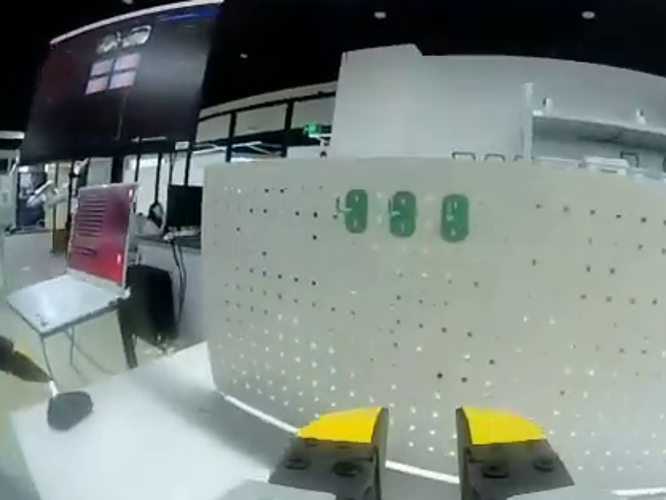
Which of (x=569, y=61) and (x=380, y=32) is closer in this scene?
(x=569, y=61)

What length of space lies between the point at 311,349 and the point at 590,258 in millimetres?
323

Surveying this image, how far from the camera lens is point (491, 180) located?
27.5 cm

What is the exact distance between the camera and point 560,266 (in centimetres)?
24.8

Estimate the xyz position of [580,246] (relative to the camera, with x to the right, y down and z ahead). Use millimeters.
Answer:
(214, -3, 237)

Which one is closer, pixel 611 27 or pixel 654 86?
pixel 611 27

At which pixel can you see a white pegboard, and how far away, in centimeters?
(556,336), 25.4 centimeters

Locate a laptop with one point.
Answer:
(86, 255)

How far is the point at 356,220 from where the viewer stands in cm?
35.0

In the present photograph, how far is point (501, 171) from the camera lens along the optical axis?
270 millimetres

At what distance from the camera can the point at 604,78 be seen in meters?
1.860

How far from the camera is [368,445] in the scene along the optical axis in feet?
0.253

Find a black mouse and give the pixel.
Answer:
(69, 410)

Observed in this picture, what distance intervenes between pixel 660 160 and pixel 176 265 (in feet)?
13.363

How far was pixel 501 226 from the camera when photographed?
0.274m

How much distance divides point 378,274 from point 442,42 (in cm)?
302.4

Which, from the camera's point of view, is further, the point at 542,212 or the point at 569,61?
the point at 569,61

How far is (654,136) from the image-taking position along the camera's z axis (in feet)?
4.605

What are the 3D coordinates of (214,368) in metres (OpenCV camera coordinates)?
(-0.207, 0.193, 0.517)

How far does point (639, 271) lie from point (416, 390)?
0.260m
